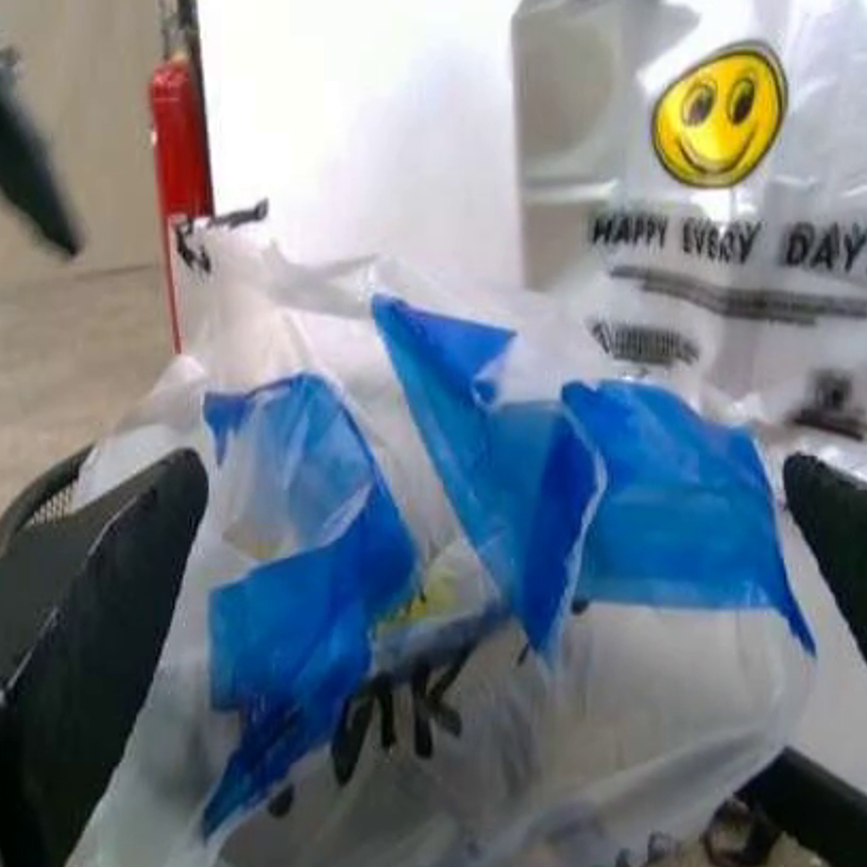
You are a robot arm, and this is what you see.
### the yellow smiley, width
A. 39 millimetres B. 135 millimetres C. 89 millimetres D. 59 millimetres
C

